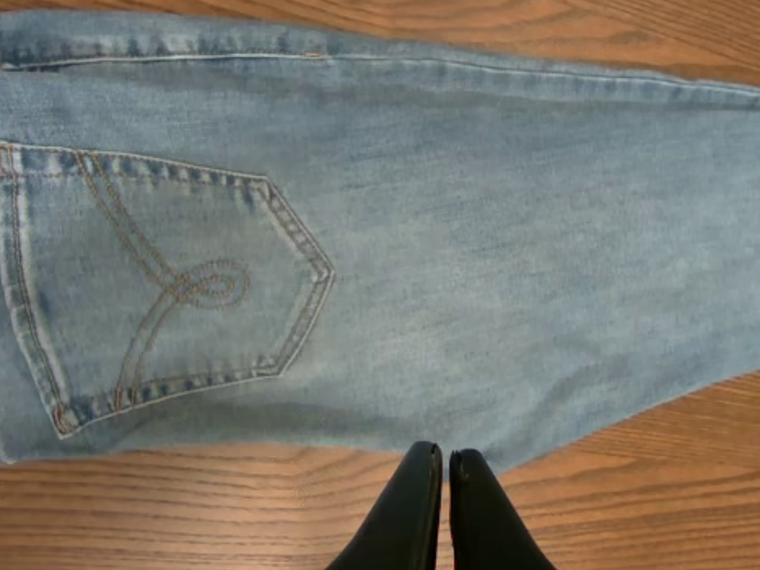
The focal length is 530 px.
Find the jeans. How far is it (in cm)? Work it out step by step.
Location: (297, 233)
Opposite edges: (447, 48), (447, 447)
Span in pixels = 447 - 48 = 399 px
Actual span: about 24.4 cm
Depth = focal length * actual span / span in pixels = 530 * 24.4 / 399 = 32.4 cm
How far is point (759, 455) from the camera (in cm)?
39.5
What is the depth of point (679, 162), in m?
0.359
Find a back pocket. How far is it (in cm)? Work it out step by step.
Location: (163, 263)
Opposite edges: (132, 155), (199, 390)
Span in pixels = sqrt((199 - 132)^2 + (390 - 155)^2) = 244 px
Actual span: about 13.1 cm
Depth = focal length * actual span / span in pixels = 530 * 13.1 / 244 = 28.5 cm
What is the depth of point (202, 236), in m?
0.289
